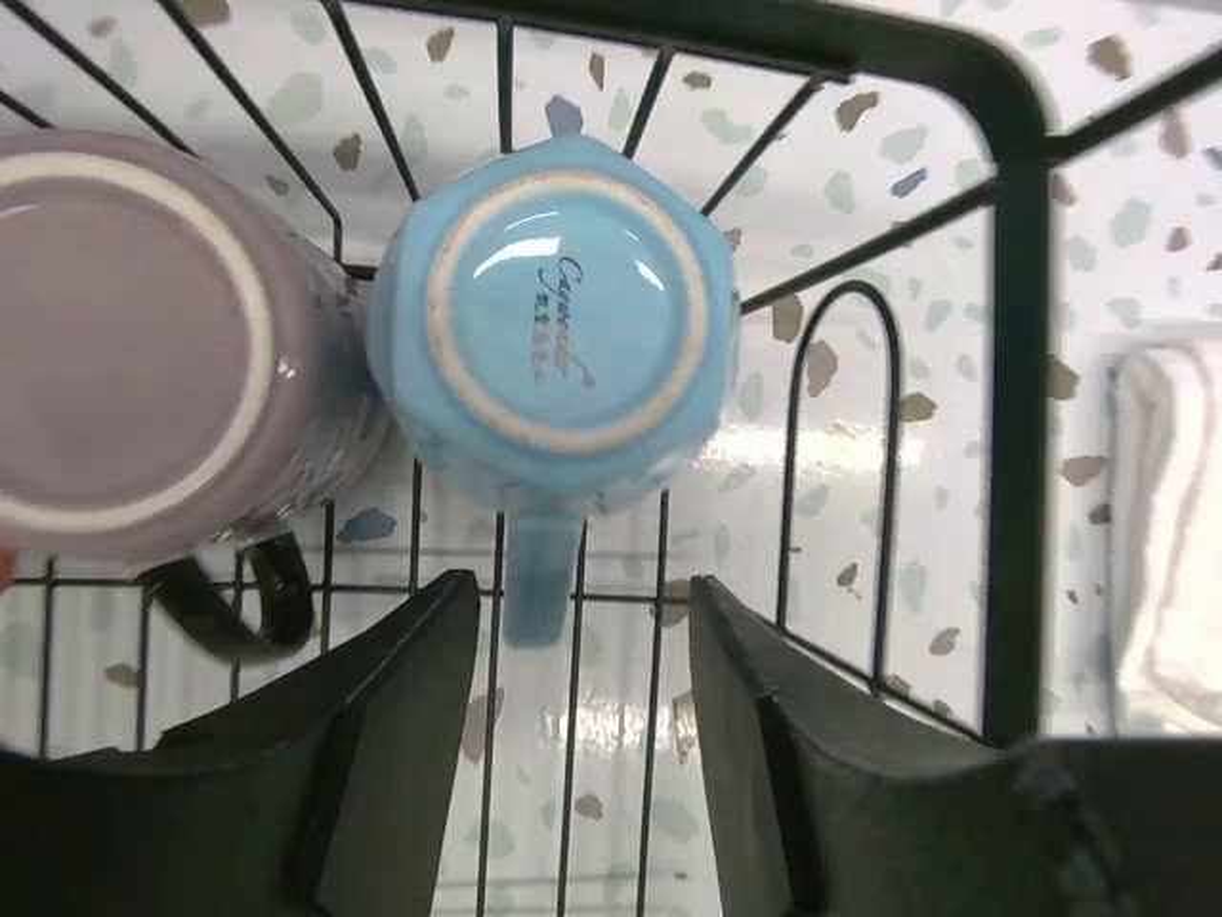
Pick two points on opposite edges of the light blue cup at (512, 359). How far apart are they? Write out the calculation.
Real span ≈ 6.2 cm
Edge pixels: (382, 261), (670, 477)
Apparent span = sqrt((670 - 382)^2 + (477 - 261)^2) = 360 px
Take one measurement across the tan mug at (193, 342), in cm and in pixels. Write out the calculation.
Real span ≈ 9.9 cm
Edge pixels: (193, 159), (193, 639)
Apparent span = 639 - 159 = 480 px
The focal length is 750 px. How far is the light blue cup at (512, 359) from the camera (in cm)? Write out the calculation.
Depth = focal length * real span / apparent span = 750 * 6.2 / 360 = 12.9 cm
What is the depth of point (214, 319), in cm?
13.9
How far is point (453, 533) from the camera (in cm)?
25.6
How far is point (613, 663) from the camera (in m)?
0.27
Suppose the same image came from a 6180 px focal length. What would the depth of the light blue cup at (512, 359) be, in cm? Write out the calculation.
Depth = focal length * real span / apparent span = 6180 * 6.2 / 360 = 106.4 cm
